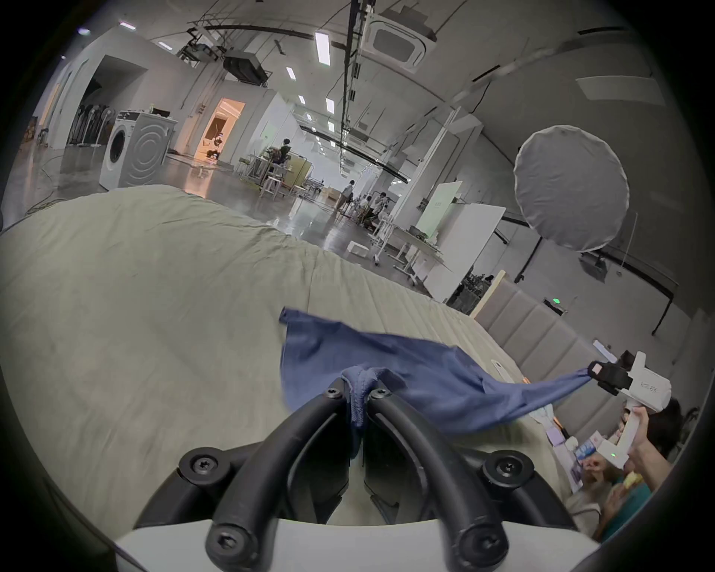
<question>Looking at this photo, what's the depth of pixel column 439, row 138?</question>
<answer>Approximately 5.08 metres.</answer>
<question>Compare the depth of pixel column 319, row 380 and pixel column 213, row 221. Which is farther?</question>
<answer>Pixel column 213, row 221.</answer>
<question>Answer this for the image: pixel column 465, row 207 closer to the camera than pixel column 338, row 234?</question>
<answer>Yes.</answer>
<question>What's the range from the camera to pixel column 501, row 276?</question>
<answer>Approximately 1.16 metres.</answer>
<question>What's the distance to pixel column 397, row 210 from the camera position?</question>
<answer>Approximately 5.86 metres.</answer>
<question>How far off is pixel column 338, row 234 from pixel column 213, row 221?</question>
<answer>Approximately 3.76 metres.</answer>
<question>Let me check the distance from pixel column 439, row 138 to pixel column 397, row 210.</question>
<answer>Approximately 2.73 metres.</answer>
